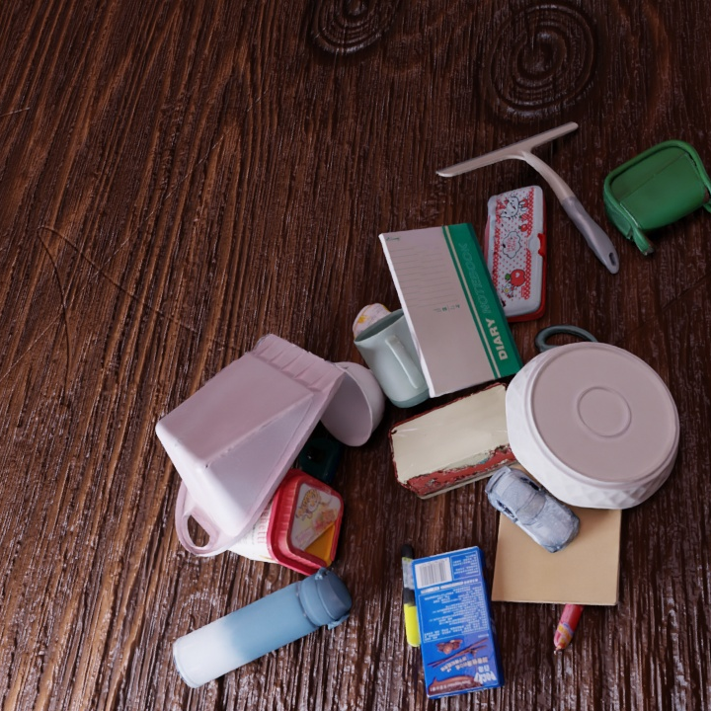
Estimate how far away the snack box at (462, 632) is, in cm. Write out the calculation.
Edge pixels: (442, 553), (464, 694)
True span parallel to the image plane ≈ 16.3 cm
Apparent span = sqrt((464 - 442)^2 + (694 - 553)^2) = 143 px
Focal length ≈ 910 px
Distance from the camera = focal length * true span / apparent span = 910 * 16.3 / 143 = 103.7 cm
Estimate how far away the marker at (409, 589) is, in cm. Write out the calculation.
Edge pixels: (405, 544), (413, 647)
True span parallel to the image plane ≈ 12.3 cm
Apparent span = sqrt((413 - 405)^2 + (647 - 544)^2) = 103 px
Distance from the camera = focal length * true span / apparent span = 910 * 12.3 / 103 = 108.7 cm
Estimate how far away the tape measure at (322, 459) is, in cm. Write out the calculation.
Edge pixels: (332, 437), (311, 476)
True span parallel to the image plane ≈ 5.8 cm
Apparent span = sqrt((332 - 311)^2 + (476 - 437)^2) = 44 px
Distance from the camera = focal length * true span / apparent span = 910 * 5.8 / 44 = 120.0 cm
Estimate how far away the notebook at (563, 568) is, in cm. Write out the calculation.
Edge pixels: (495, 559), (619, 559)
True span parallel to the image plane ≈ 14.3 cm
Apparent span = 619 - 495 = 124 px
Distance from the camera = focal length * true span / apparent span = 910 * 14.3 / 124 = 104.9 cm
